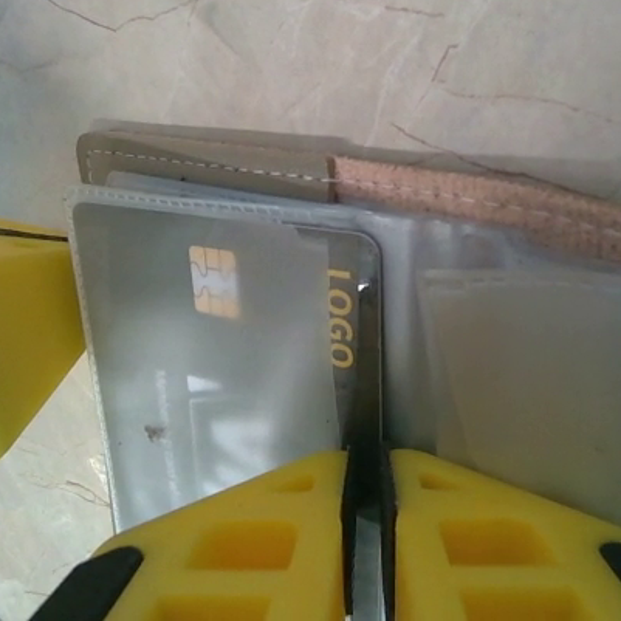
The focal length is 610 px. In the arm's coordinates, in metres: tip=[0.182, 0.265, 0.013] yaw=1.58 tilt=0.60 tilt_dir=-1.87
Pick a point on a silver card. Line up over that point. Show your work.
Silver card: pixel (217, 344)
Where the gripper would land: (366, 480)
Error right in the image ≈ -0.025 m
Error up in the image ≈ 0.019 m
Image right, in the arm's axes = (cos(yaw), sin(yaw)) = (cos(1.58), sin(1.58)) = (-0.009, 1.000)
Image up, in the arm's axes = (-sin(yaw), cos(yaw)) = (-1.000, -0.009)
Move = error right · image right + error up · image up = -0.025 · (-0.009, 1.000) + 0.019 · (-1.000, -0.009) = (-0.019, -0.025) m
Target = tip + move = (0.182, 0.265) + (-0.019, -0.025) = (0.163, 0.240) m
Length of the move = √((-0.019)² + (-0.025)²) = 0.031 m
Lined up before moving (within 0.02 m)? 0.031 ≥ 0.02, so no
